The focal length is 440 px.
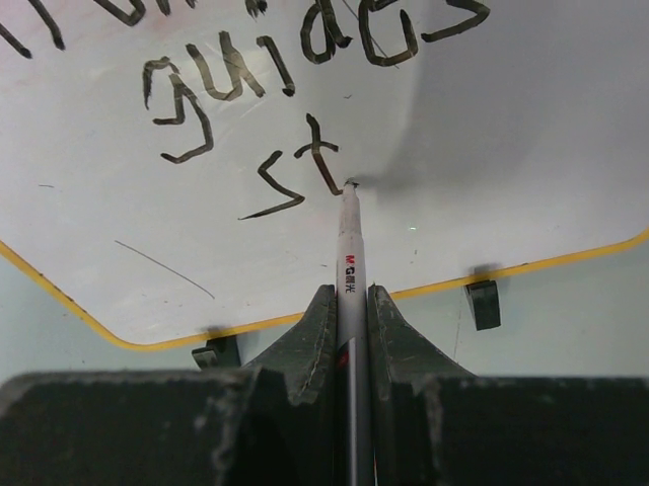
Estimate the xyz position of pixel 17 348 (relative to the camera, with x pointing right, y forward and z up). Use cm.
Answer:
(-20.3, 30.3, -7.0)

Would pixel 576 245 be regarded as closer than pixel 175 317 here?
Yes

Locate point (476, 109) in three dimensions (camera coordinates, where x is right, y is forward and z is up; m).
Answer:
(0.055, 0.153, 0.048)

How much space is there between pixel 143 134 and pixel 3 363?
0.784 feet

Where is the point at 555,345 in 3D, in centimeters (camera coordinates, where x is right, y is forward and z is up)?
(12.5, 22.7, -5.6)

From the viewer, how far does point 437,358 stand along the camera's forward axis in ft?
0.271

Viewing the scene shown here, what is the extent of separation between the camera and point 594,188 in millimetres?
179

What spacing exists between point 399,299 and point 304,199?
96mm

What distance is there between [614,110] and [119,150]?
183 millimetres

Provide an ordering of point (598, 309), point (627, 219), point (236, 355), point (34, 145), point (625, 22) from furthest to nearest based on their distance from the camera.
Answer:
point (236, 355), point (598, 309), point (627, 219), point (34, 145), point (625, 22)

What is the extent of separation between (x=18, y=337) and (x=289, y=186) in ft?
0.796

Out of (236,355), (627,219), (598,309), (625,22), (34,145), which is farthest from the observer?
(236,355)

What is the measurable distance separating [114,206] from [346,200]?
0.095 m

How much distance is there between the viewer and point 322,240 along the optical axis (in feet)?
0.654

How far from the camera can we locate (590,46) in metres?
0.137

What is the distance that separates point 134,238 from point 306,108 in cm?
9.9

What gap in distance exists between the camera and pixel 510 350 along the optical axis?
232 millimetres

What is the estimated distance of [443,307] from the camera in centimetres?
24.1

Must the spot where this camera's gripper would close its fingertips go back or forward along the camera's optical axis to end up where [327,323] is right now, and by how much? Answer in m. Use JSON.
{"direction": "back", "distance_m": 0.046}

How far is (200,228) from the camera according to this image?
193 mm

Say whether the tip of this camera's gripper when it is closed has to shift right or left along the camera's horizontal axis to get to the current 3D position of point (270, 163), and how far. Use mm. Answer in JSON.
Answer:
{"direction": "left", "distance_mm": 31}

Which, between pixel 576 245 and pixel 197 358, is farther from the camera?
pixel 197 358

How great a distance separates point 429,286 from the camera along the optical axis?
0.224m

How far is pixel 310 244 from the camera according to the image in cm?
20.1

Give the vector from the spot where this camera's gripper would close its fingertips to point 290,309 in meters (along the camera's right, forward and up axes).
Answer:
(-0.028, 0.086, -0.018)

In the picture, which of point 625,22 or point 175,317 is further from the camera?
point 175,317

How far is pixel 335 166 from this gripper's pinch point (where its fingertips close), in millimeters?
53
